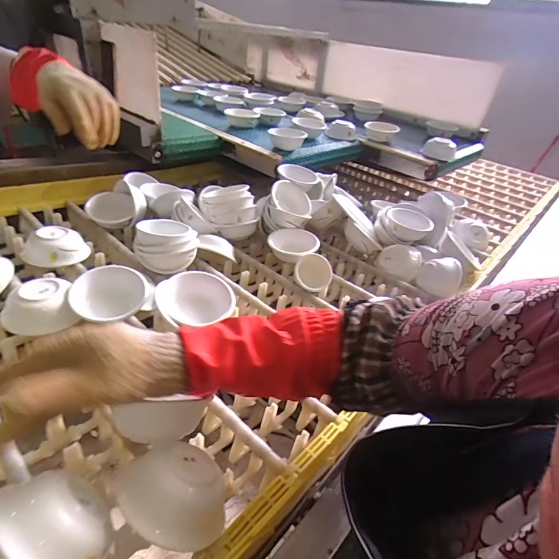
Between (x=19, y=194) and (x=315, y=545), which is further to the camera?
(x=19, y=194)

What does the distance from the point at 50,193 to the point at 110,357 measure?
2.493 feet

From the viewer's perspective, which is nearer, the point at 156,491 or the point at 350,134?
the point at 156,491

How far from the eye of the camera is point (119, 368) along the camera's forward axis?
0.31 meters

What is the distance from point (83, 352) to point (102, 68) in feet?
3.26

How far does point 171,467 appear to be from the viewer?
33.2cm

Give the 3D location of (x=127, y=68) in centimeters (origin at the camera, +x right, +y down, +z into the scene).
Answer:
(-40.1, -55.5, 93.3)

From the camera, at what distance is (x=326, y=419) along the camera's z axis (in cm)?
47.3

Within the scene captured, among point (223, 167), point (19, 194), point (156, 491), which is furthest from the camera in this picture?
point (223, 167)

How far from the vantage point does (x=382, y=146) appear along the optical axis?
115.3cm

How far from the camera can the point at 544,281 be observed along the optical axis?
0.24 metres

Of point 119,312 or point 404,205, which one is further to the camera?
point 404,205

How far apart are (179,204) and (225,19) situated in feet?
4.82

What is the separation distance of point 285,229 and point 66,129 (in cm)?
46.6

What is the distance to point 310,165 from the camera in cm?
104.1

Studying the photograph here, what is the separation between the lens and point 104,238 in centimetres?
78.9

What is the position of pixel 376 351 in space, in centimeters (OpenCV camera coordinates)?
(9.1, 6.7, 33.4)

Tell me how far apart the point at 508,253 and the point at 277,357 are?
79.1cm

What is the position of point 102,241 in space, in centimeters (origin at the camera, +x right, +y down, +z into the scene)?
(-39.8, -8.4, 79.6)

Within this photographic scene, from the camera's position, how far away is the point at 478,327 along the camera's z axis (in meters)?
0.24

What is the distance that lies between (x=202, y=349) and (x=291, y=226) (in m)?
0.55

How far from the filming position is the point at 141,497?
0.994 feet

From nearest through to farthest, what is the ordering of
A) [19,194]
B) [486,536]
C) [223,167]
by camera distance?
[486,536] < [19,194] < [223,167]
